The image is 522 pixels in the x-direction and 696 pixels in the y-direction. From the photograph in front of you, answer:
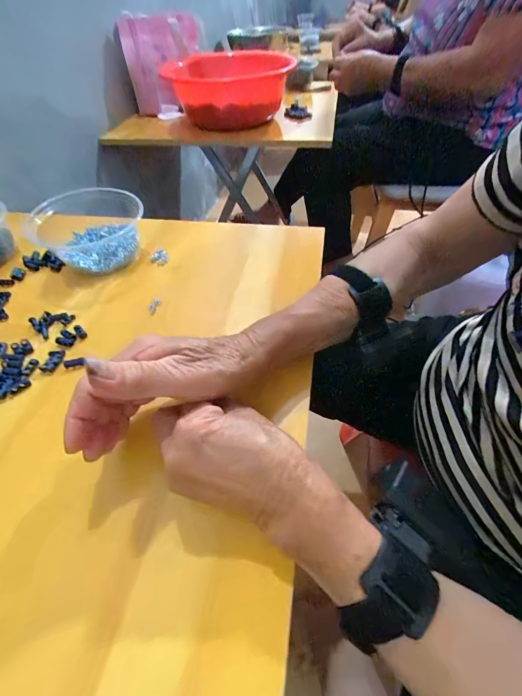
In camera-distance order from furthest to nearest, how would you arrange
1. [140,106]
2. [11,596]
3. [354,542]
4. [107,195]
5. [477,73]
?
[140,106]
[477,73]
[107,195]
[11,596]
[354,542]

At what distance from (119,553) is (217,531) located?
0.068 metres

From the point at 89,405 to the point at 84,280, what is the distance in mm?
266

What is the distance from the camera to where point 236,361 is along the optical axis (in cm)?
21.3

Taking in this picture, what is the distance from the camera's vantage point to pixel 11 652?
0.173 metres

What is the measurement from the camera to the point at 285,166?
44.36 inches

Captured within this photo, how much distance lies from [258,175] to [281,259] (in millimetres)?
856

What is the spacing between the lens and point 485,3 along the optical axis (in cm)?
53.7

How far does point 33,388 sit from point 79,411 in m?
0.140

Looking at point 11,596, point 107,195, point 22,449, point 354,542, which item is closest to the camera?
point 354,542

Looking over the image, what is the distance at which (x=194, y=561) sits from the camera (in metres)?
0.198

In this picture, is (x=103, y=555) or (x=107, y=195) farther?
(x=107, y=195)

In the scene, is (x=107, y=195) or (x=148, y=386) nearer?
(x=148, y=386)

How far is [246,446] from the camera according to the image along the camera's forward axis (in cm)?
18.4

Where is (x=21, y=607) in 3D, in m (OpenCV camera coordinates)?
(-0.151, 0.164, 0.187)

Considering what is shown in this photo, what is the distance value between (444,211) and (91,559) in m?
0.400

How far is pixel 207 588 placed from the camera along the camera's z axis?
19.1 cm

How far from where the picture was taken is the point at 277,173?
3.790 ft

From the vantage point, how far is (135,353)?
0.647 ft

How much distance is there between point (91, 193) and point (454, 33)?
0.757 m

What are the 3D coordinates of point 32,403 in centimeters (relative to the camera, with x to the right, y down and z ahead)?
(-21.7, 5.3, 28.1)

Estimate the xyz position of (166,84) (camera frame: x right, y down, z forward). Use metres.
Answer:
(-0.250, -0.696, 0.780)

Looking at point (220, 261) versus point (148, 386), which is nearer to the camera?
point (148, 386)
